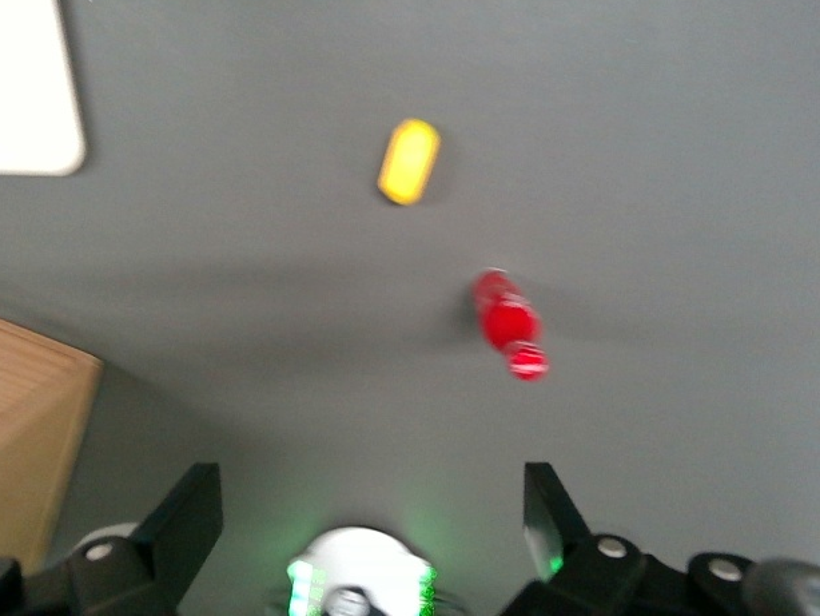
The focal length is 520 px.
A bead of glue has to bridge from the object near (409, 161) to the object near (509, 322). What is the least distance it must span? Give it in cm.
Around 11.1 cm
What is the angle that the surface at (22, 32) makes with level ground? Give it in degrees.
Around 1 degree
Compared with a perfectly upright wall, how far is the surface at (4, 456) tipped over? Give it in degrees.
Around 2 degrees
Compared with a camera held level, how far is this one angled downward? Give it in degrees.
Around 68 degrees
